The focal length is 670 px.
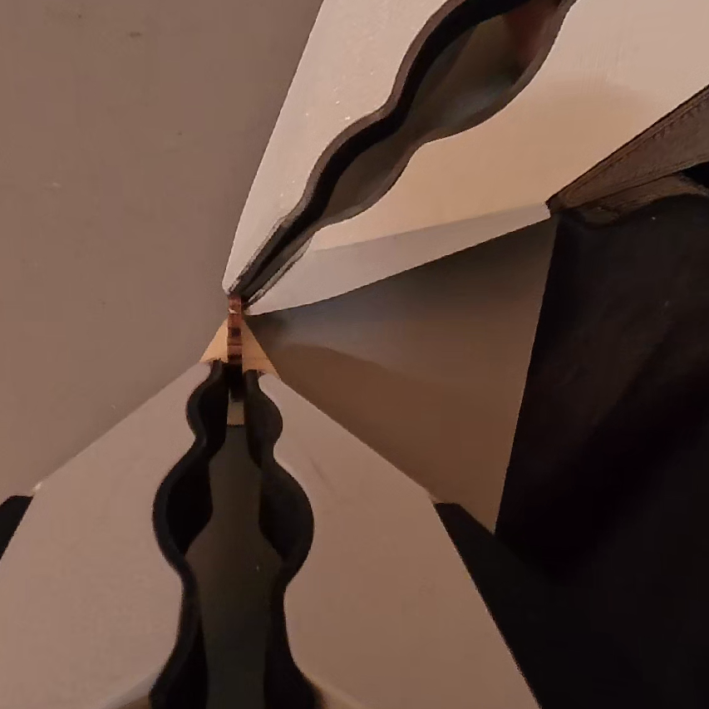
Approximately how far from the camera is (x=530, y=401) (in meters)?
0.193

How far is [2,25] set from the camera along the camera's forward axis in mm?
172

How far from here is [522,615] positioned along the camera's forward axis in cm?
7.9

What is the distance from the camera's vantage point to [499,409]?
17.9cm

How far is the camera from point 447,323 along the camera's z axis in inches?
7.23

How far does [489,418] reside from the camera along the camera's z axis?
17.7 centimetres

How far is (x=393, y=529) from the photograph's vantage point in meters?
0.091

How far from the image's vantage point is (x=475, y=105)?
210mm

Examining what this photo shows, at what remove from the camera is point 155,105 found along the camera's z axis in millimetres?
178
